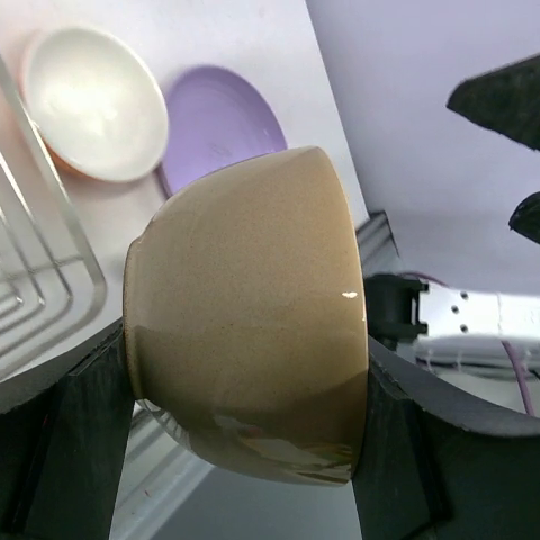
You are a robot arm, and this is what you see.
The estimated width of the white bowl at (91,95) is 100 mm.
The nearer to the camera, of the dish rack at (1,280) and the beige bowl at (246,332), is the beige bowl.
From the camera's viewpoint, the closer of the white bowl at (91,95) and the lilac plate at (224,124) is the white bowl.
